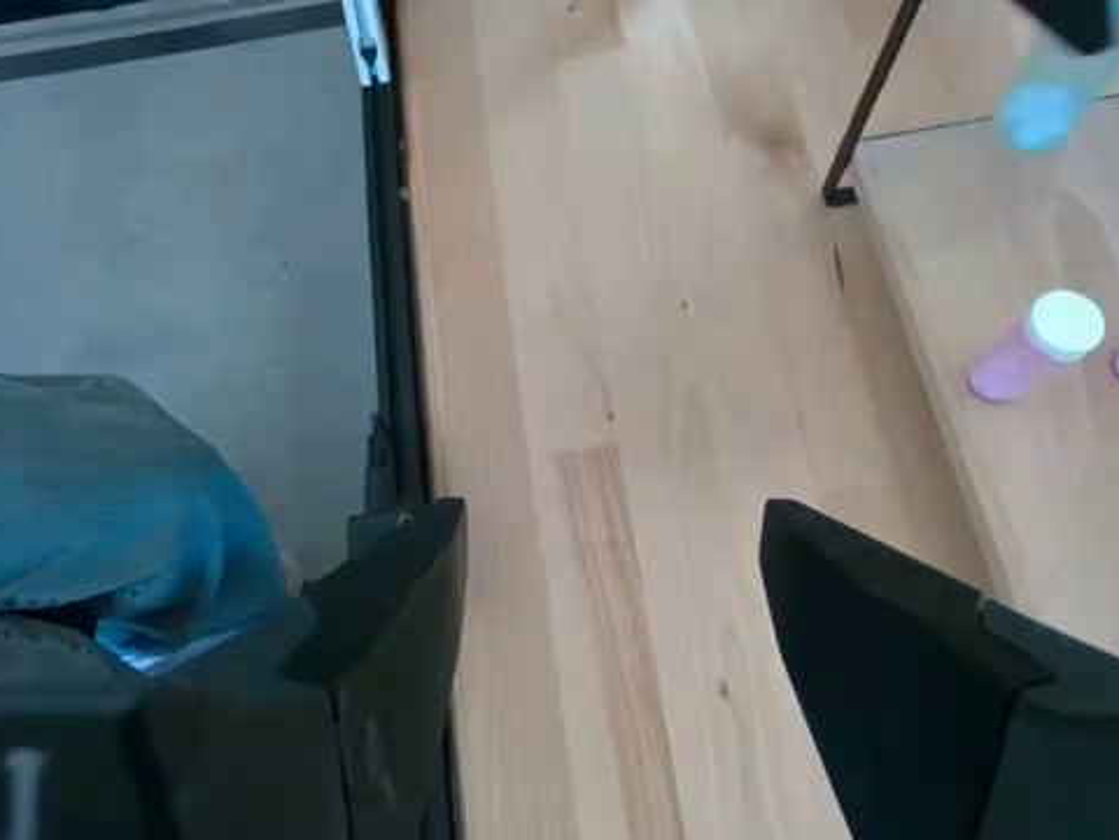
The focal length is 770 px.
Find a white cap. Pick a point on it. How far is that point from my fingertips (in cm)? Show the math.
Where the fingertips would meet: pixel (620, 553), depth ≈ 10.9 cm
White cap: pixel (1066, 318), depth ≈ 29.1 cm
Forward = object depth - fingertip depth = 29.1 - 10.9 = 18.2 cm
Right of the fingertips ≈ 18.9 cm
Down from the fingertips ≈ -5.8 cm
Straight-line distance = sqrt(forward^2 + right^2 + down^2) = sqrt(18.2^2 + 18.9^2 + (-5.8)^2) = 26.9 cm
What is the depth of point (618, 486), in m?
0.390
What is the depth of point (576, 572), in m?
0.377
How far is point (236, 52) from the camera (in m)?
1.596
